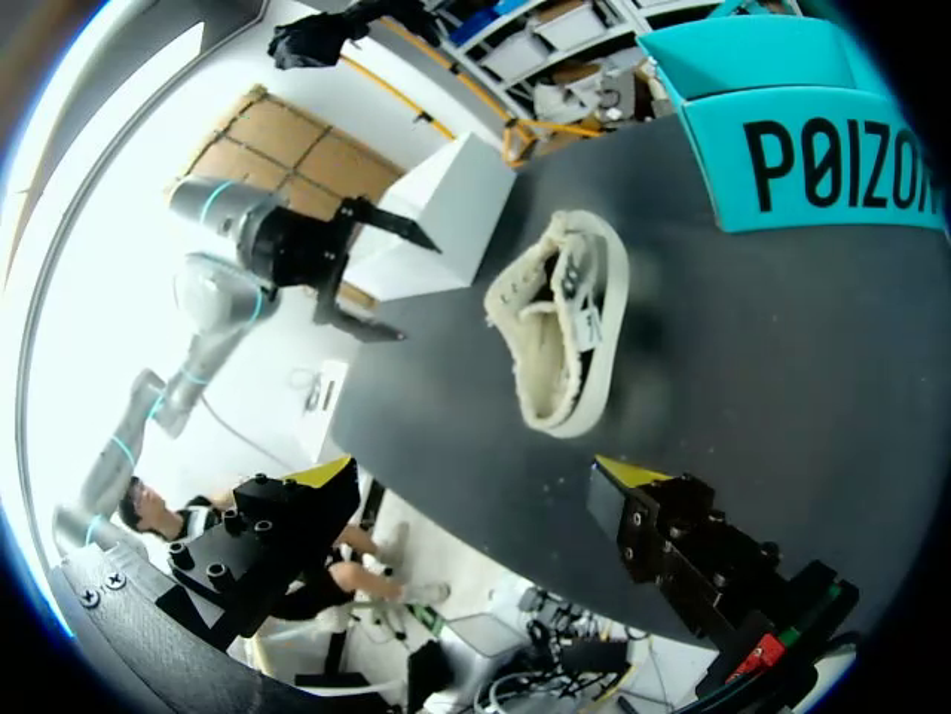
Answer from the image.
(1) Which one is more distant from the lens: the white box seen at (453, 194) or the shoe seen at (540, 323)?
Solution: The white box.
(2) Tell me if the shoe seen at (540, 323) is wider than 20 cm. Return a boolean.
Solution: False
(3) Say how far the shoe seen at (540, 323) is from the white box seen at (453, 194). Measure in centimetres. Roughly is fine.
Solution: 32 cm.
